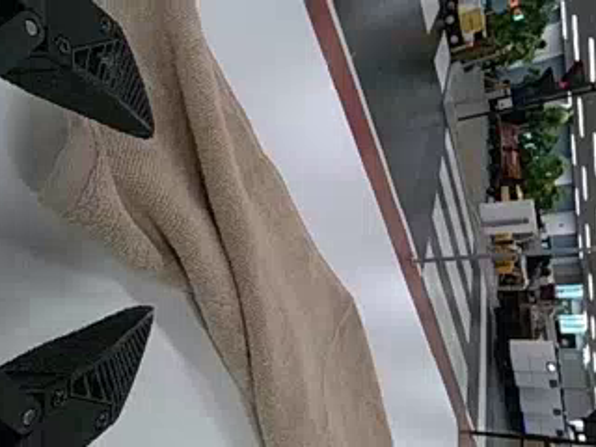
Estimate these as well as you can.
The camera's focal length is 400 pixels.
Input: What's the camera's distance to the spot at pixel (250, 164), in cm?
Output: Depth: 31.6 centimetres.
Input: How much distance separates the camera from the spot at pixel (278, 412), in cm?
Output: The camera is 30.1 centimetres from the spot at pixel (278, 412).
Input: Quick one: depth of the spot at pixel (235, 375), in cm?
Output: The spot at pixel (235, 375) sits about 27.9 centimetres away.
